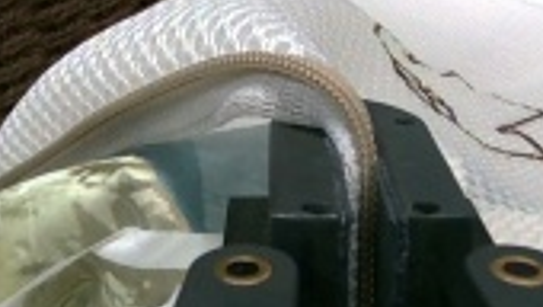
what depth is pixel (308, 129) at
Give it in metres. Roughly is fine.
0.10
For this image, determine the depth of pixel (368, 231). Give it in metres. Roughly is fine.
0.09
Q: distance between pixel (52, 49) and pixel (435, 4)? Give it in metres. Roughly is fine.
0.20
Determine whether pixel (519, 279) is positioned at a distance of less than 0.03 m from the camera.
no
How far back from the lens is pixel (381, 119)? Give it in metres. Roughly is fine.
0.11
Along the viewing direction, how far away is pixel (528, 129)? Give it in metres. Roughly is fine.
0.29
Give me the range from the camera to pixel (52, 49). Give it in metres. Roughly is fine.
0.30
